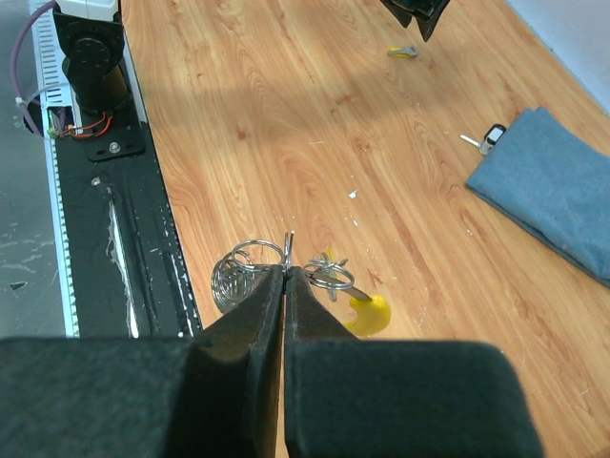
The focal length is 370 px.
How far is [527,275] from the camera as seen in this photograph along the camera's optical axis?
0.465 meters

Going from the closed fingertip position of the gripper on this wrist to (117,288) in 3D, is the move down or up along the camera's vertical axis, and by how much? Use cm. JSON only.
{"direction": "down", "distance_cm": 4.8}

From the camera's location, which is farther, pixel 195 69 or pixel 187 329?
pixel 195 69

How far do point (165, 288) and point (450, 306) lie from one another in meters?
0.329

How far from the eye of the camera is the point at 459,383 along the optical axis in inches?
1.23

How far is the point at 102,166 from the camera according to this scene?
1.532ft

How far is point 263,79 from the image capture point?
56.7 cm

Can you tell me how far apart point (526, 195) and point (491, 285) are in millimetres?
142

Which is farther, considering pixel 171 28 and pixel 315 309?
pixel 171 28

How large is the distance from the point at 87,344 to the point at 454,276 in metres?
0.472

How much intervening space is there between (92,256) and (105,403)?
0.444 m

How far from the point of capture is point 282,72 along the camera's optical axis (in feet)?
1.895

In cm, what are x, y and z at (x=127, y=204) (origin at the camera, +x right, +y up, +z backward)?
(-21.2, 2.7, -44.9)

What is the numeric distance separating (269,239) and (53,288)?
0.787 ft

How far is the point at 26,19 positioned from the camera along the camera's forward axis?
1.873 feet

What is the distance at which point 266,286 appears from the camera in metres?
0.118

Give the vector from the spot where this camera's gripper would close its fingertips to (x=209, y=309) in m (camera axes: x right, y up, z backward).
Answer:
(-0.095, -0.071, -0.257)

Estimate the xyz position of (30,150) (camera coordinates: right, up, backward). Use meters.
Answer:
(-0.345, 0.097, -0.467)

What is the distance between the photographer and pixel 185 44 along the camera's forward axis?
0.585 metres

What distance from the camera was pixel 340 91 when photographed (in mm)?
573

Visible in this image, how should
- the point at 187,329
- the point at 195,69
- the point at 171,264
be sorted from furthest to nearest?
the point at 195,69 > the point at 171,264 > the point at 187,329

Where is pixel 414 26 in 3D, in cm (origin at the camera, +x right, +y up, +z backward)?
(20.3, 36.2, -66.5)

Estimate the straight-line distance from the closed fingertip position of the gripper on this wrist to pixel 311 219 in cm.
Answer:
32.1

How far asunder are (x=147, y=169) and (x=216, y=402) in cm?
48.0

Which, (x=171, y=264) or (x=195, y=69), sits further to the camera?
(x=195, y=69)

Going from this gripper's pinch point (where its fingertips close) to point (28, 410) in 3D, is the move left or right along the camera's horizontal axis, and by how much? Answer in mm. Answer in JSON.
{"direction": "left", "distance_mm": 16}

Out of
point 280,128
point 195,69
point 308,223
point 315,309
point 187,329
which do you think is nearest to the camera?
point 315,309
